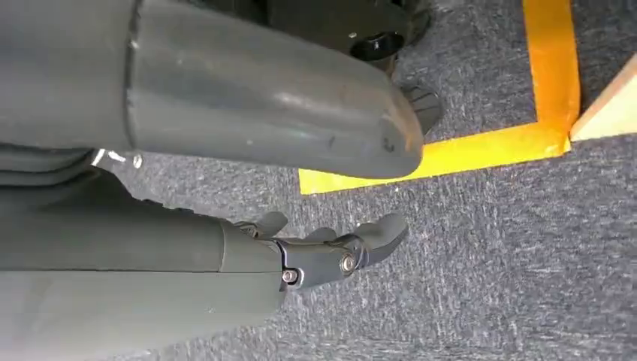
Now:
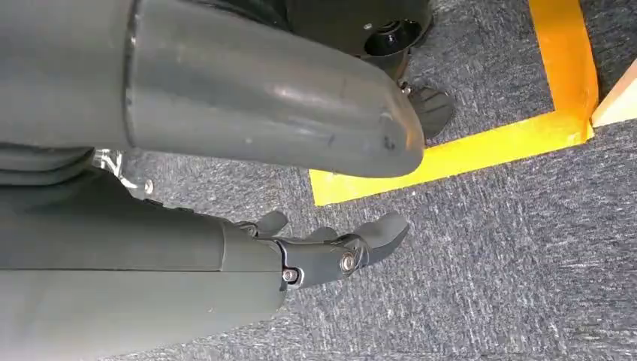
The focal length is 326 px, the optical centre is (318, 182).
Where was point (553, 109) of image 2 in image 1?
[535, 120]
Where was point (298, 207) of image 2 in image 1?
[284, 193]
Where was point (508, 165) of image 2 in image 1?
[488, 170]
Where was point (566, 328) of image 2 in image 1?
[525, 327]
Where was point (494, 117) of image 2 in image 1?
[480, 122]
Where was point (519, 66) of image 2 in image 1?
[508, 74]
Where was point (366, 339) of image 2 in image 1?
[340, 325]
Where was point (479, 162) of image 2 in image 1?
[461, 165]
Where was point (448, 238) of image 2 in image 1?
[425, 235]
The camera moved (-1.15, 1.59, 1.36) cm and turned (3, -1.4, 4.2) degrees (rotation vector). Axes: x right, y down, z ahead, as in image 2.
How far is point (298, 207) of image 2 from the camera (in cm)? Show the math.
In image 1: (284, 193)
Lens distortion: small
Corrected for the turn = (284, 193) rotated by (-3, 1.4, -4.2) degrees = (293, 212)
Shift in x = 293 − 298 = -5 px, too small to triangulate
Estimated depth ≈ 79.9 cm
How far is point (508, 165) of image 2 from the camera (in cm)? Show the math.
In image 1: (488, 170)
Lens distortion: small
Corrected for the turn = (488, 170) rotated by (-3, 1.4, -4.2) degrees = (497, 174)
Shift in x = 497 − 508 = -11 px
Pixels from centre = 497 − 318 = 179 px
Depth = (focal length × move right − pixels from centre × move ahead) ÷ shift = (326 × (-1.15) − 179 × 1.36) ÷ (-11) = (-374.9 − 243.44) ÷ (-11) = -618.34 ÷ (-11) = 56.2 cm
